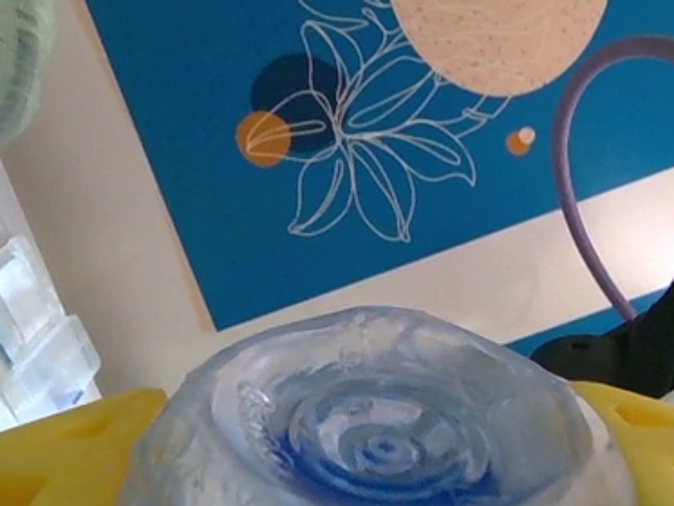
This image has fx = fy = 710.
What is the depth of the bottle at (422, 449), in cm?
7.0
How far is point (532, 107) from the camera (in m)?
0.77
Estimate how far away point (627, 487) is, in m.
0.07
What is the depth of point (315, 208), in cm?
79.5
